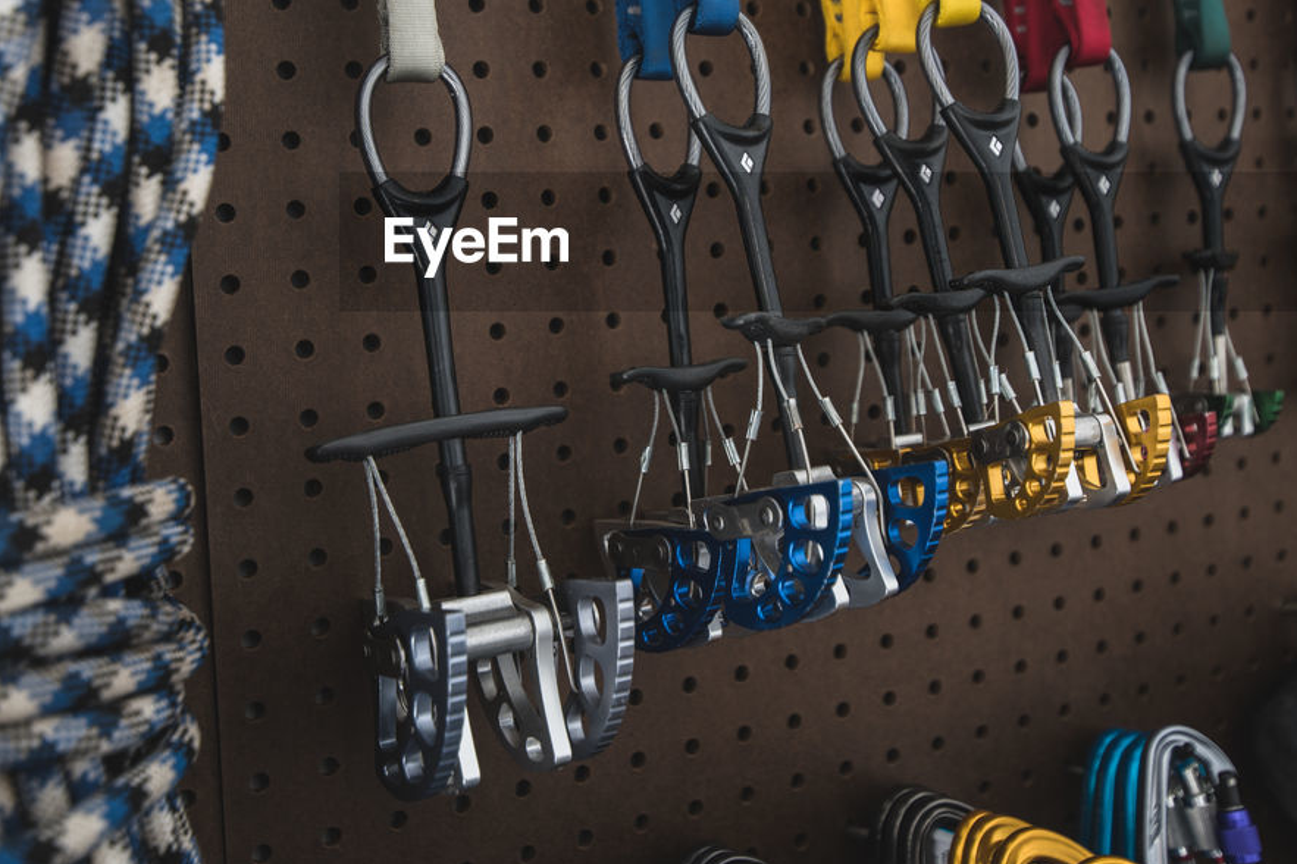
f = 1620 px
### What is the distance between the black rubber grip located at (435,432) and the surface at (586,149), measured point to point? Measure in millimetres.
Around 171 mm.

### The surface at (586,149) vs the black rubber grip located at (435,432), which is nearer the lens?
The black rubber grip located at (435,432) is nearer the lens.

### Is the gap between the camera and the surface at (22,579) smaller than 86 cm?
yes

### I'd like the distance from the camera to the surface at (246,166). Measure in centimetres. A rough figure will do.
I'd estimate 62 cm.

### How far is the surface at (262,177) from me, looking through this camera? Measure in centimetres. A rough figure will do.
It's 62 cm away.

